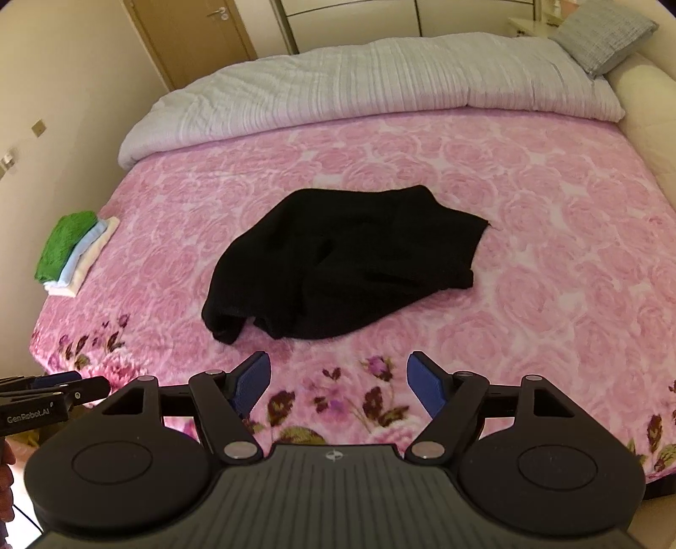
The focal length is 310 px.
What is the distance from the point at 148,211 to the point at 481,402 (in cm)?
104.3

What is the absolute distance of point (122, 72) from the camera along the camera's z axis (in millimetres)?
1508

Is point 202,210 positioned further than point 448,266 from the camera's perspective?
Yes

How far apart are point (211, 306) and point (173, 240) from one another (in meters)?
0.35

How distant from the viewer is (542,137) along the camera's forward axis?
62.7 centimetres

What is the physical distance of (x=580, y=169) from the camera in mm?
540

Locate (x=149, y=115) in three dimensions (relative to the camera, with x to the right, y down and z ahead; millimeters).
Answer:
(-849, -783, 1090)

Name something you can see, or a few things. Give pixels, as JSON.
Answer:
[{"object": "grey pillow", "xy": [604, 36]}]

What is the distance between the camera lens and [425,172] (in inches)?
25.31

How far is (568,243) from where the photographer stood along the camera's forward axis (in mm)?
456

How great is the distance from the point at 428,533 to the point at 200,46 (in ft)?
8.82

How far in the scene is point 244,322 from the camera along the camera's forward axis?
20.98 inches

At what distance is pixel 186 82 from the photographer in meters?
1.97

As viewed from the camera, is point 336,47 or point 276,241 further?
point 336,47

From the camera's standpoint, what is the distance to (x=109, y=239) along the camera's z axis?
2.740 feet

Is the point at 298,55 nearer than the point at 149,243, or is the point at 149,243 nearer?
the point at 149,243

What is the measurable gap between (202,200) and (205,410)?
2.770 feet

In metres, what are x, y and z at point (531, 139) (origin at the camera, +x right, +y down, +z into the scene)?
(0.502, -0.381, 0.631)
